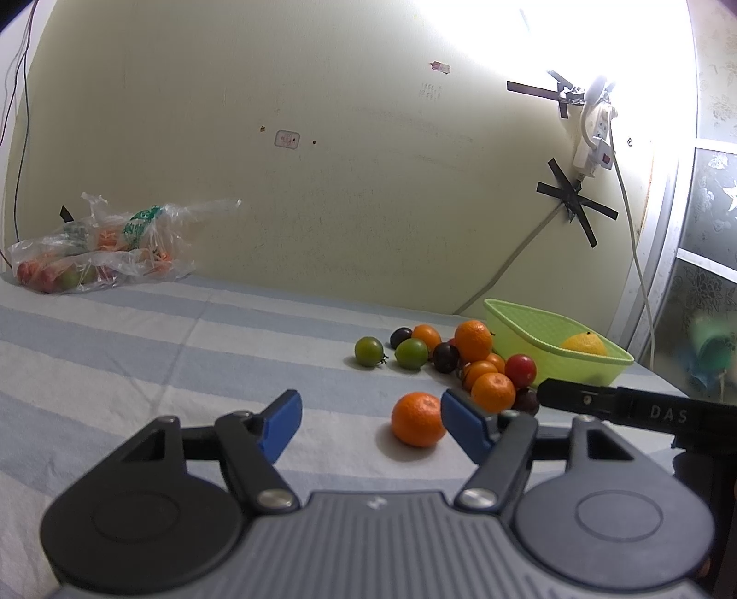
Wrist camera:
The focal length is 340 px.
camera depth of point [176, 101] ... 14.4 inches
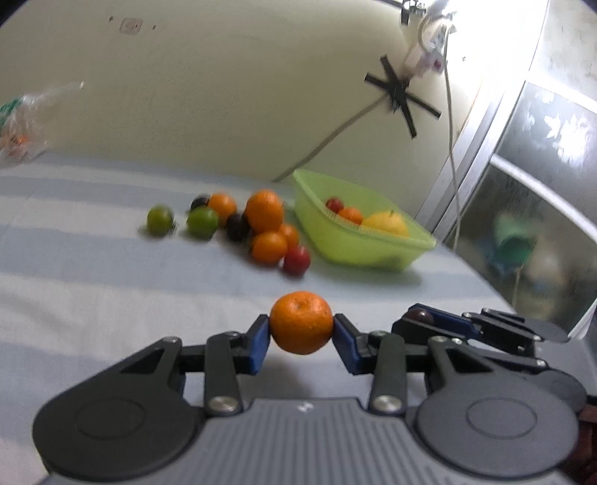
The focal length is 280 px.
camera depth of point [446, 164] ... 25.4 inches
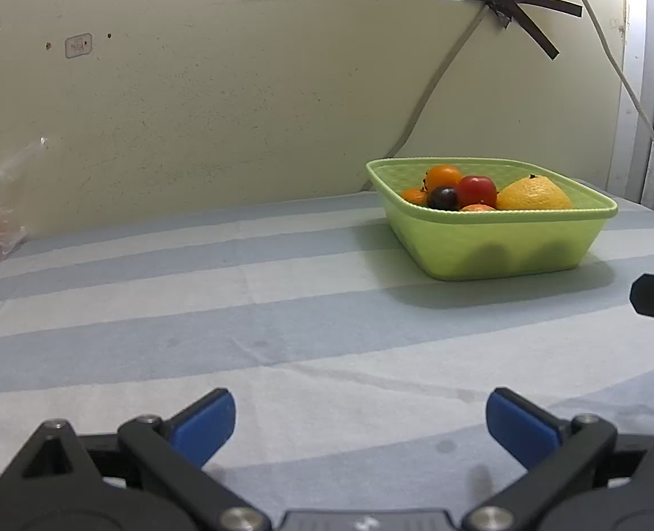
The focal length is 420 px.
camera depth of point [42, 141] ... 15.6 inches
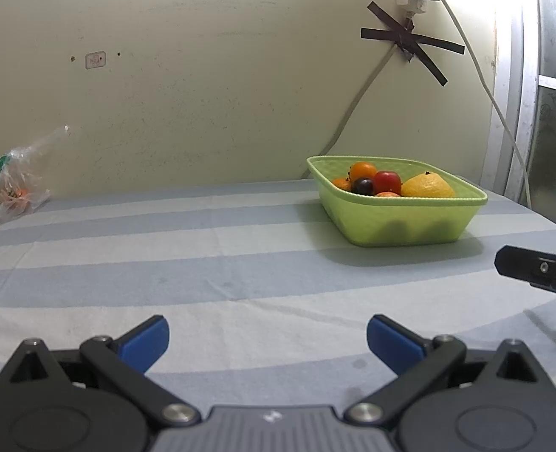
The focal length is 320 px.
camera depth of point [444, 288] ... 8.9 inches
